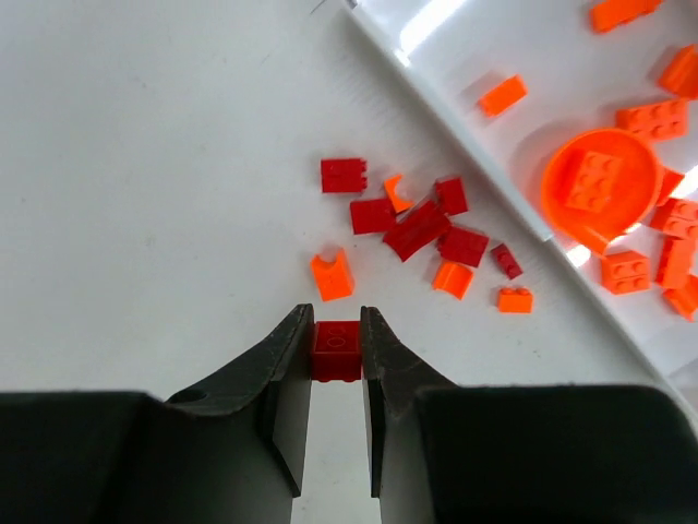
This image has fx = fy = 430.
**For someone standing across from the camera and looking straight back at it, is the small orange brick @ (515, 300) to the left or right of the small orange lego @ (624, 270)?**
Right

**Which side of the small orange brick @ (515, 300) would I tap, right or left as seen in the image, to move it closer to the small orange lego @ (624, 270)?**
Left

**Should I tell someone to clear more table space for the round orange disc than for the small orange lego @ (624, 270)?**
Yes

